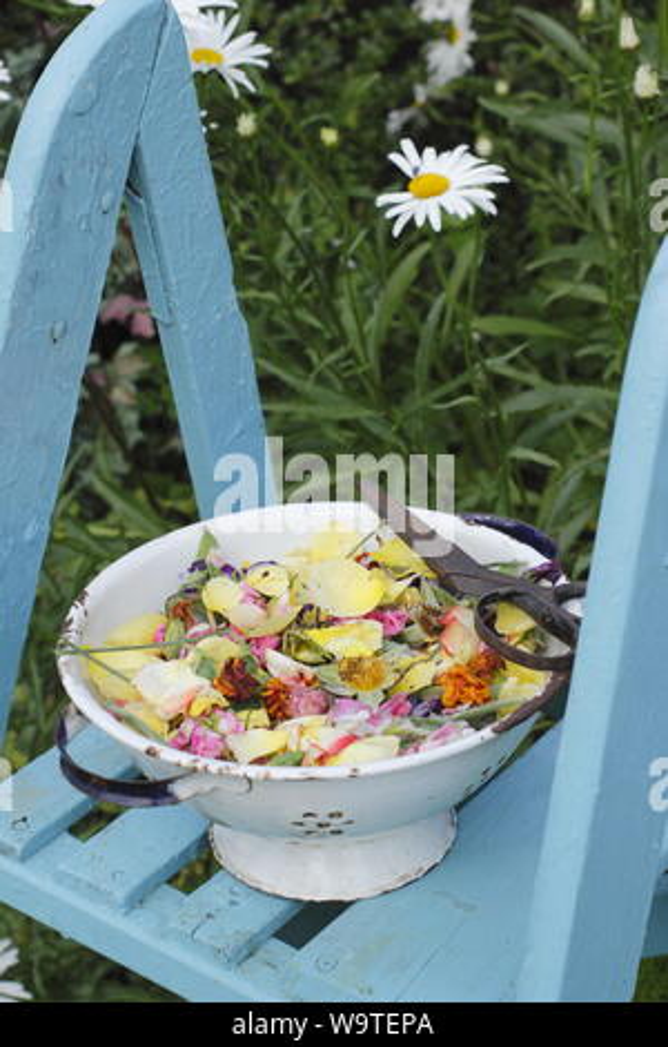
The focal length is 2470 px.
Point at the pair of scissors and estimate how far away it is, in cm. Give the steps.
Position in the image: (488, 586)
Edges: (364, 495), (573, 651)
Apparent size = √((573 - 364)² + (651 - 495)²) = 261 px
True size ≈ 14.6 cm
Distance = focal length · true size / apparent size = 2470 · 14.6 / 261 = 138.2 cm
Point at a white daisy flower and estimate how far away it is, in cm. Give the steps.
Position in the image: (439, 186)
Edges: (377, 199), (504, 174)
Apparent size = √((504 - 377)² + (199 - 174)²) = 129 px
True size ≈ 8.5 cm
Distance = focal length · true size / apparent size = 2470 · 8.5 / 129 = 162.8 cm
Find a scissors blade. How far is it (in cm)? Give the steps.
Position in the image: (433, 546)
Edges: (361, 486), (486, 591)
Apparent size = √((486 - 361)² + (591 - 486)²) = 163 px
True size ≈ 9.3 cm
Distance = focal length · true size / apparent size = 2470 · 9.3 / 163 = 140.9 cm
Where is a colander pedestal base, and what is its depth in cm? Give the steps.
Position in the image: (335, 860)
Edges: (223, 865), (448, 849)
Apparent size = √((448 - 223)² + (865 - 849)²) = 226 px
True size ≈ 12.4 cm
Distance = focal length · true size / apparent size = 2470 · 12.4 / 226 = 135.5 cm
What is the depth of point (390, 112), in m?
2.430
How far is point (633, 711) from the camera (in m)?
1.165
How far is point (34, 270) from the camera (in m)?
1.358
